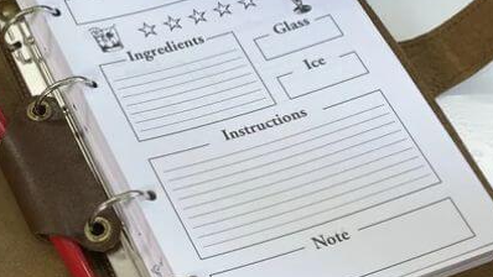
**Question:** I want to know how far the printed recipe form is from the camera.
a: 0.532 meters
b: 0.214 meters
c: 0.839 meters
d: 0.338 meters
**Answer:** c

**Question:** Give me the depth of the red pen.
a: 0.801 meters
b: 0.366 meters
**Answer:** a

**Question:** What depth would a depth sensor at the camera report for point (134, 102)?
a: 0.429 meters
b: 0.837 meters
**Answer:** b

